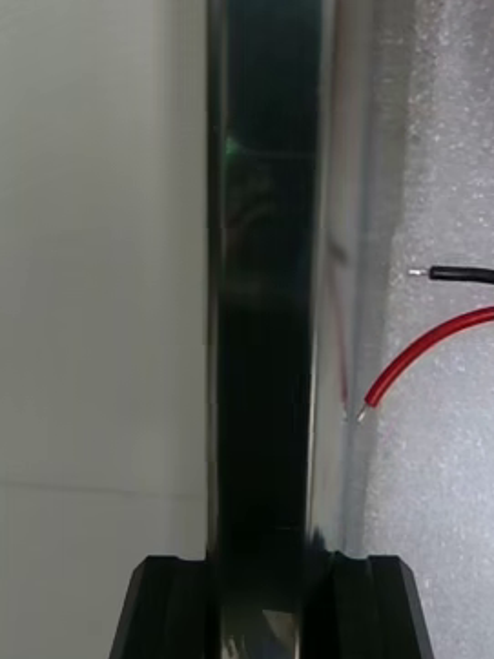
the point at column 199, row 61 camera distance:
91 millimetres
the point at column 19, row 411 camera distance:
118 millimetres
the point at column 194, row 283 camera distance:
105 millimetres
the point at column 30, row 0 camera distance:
90 millimetres
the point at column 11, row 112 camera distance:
97 millimetres
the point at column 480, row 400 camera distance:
104 millimetres
